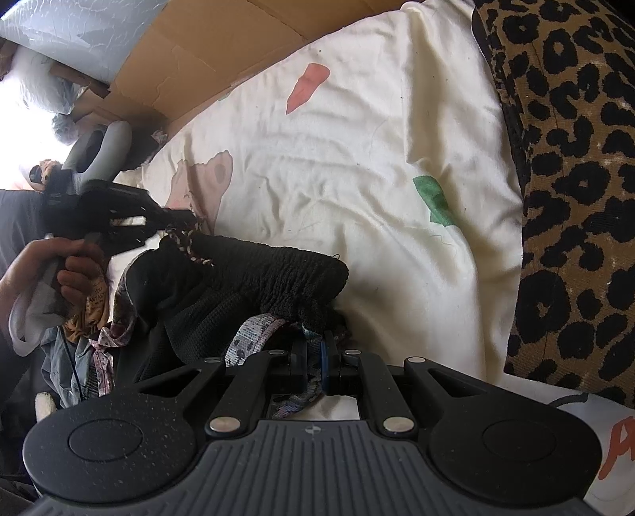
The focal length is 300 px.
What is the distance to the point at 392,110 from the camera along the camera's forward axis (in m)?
0.208

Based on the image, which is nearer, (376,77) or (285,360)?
(285,360)

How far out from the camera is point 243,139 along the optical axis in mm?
344

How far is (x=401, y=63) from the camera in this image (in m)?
0.188

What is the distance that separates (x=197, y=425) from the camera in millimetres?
61

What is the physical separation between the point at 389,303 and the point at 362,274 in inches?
1.13

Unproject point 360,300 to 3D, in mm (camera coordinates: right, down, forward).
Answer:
(30, 18, 193)

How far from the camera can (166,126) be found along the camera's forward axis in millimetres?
658

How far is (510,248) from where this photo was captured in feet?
0.448

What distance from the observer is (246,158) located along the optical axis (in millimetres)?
328

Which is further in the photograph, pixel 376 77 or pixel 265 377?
pixel 376 77

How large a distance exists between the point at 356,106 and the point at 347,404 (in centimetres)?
24.2

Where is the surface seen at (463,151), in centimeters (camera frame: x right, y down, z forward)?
(9.5, -7.7, 16.1)

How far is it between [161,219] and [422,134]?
0.912 feet

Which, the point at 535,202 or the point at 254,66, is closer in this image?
the point at 535,202

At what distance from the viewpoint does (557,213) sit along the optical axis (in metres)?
0.094

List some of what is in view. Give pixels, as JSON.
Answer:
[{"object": "patterned grey-purple fabric", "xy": [254, 337]}]

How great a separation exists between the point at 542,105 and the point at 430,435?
15.0cm
